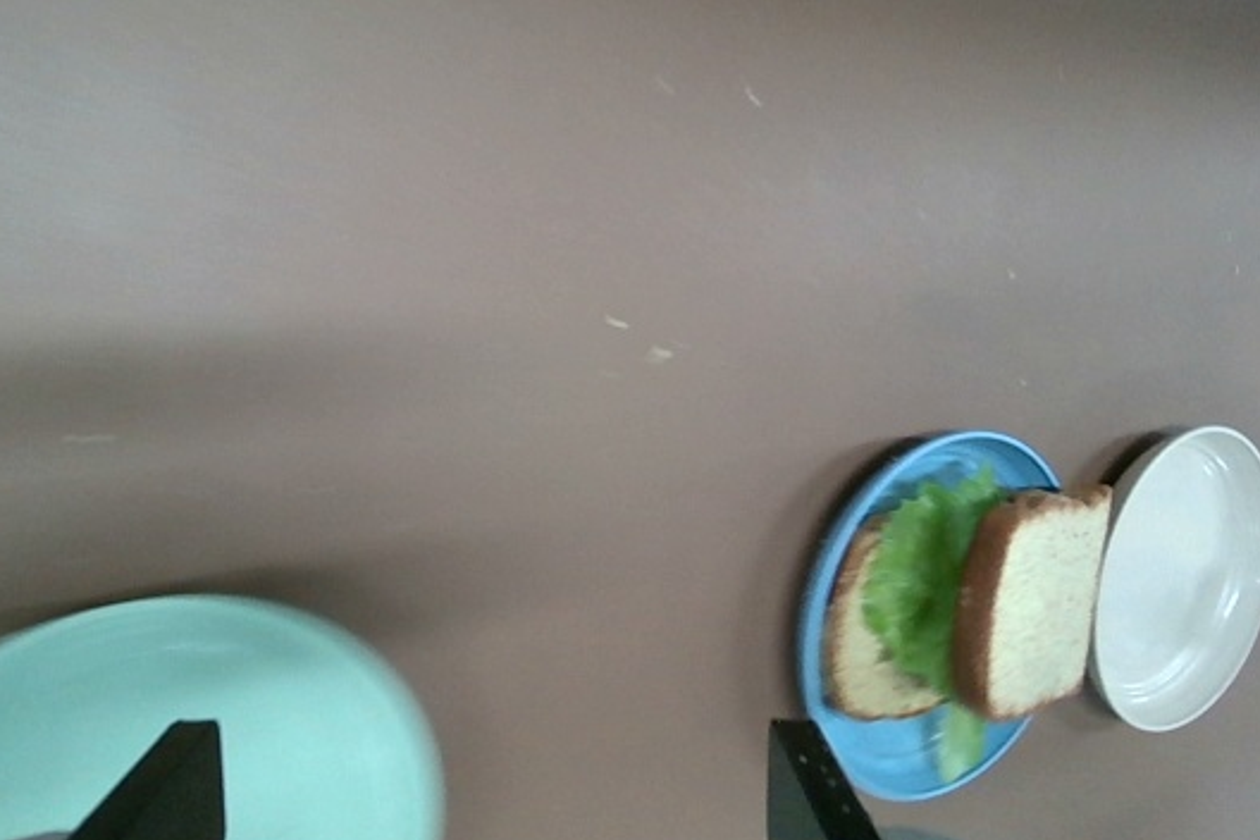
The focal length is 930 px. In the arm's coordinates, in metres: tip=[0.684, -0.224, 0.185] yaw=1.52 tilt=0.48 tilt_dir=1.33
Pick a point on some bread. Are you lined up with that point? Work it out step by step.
Bread: at (1029, 593)
Where the gripper would land: (285, 485)
Error right in the image ≈ 0.333 m
Error up in the image ≈ -0.089 m
Image right, in the arm's axes = (cos(yaw), sin(yaw)) = (cos(1.52), sin(1.52)) = (0.051, 0.999)
Image up, in the arm's axes = (-sin(yaw), cos(yaw)) = (-0.999, 0.051)
Move = error right × image right + error up × image up = 0.333 × (0.051, 0.999) + (-0.089) × (-0.999, 0.051) = (0.106, 0.328) m
New position = tip + move = (0.684, -0.224) + (0.106, 0.328) = (0.790, 0.104) m
Length of the move = √(0.106² + 0.328²) = 0.345 m
Lined up (within 0.02 m)? 0.345 ≥ 0.02, so no
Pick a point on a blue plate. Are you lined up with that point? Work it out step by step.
Blue plate: at (886, 760)
Where the gripper would land: (285, 485)
Error right in the image ≈ 0.297 m
Error up in the image ≈ -0.194 m
Image right, in the arm's axes = (cos(yaw), sin(yaw)) = (cos(1.52), sin(1.52)) = (0.051, 0.999)
Image up, in the arm's axes = (-sin(yaw), cos(yaw)) = (-0.999, 0.051)
Move = error right × image right + error up × image up = 0.297 × (0.051, 0.999) + (-0.194) × (-0.999, 0.051) = (0.209, 0.287) m
New position = tip + move = (0.684, -0.224) + (0.209, 0.287) = (0.893, 0.063) m
Length of the move = √(0.209² + 0.287²) = 0.355 m
Lined up (within 0.02 m)? 0.355 ≥ 0.02, so no
